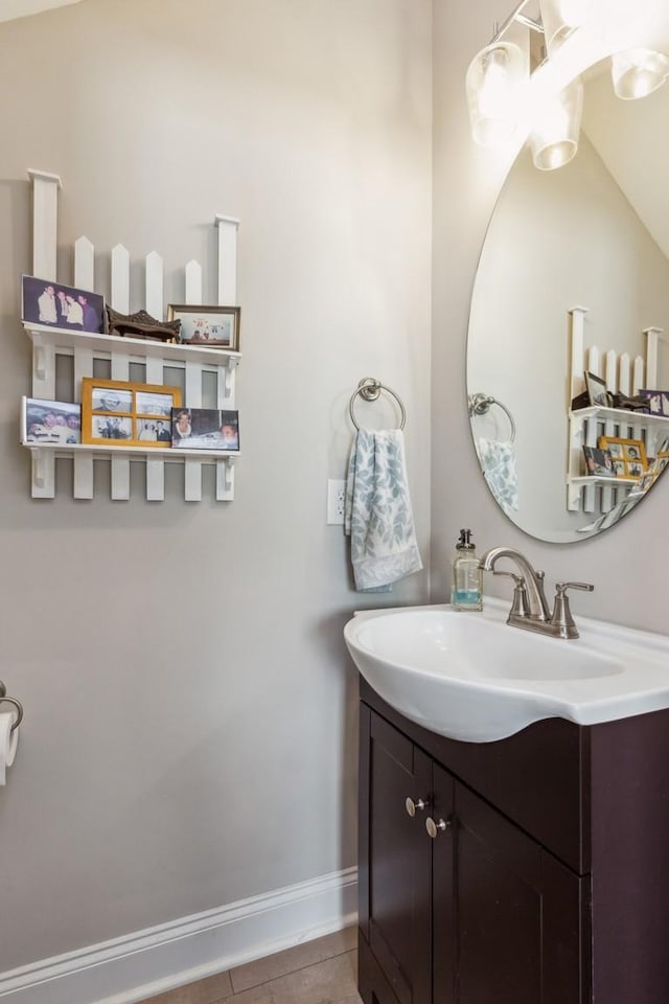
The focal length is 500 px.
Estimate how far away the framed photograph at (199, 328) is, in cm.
124.8
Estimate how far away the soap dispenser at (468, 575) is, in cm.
129.4
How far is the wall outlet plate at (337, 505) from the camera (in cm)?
149.6
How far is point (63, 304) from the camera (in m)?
1.093
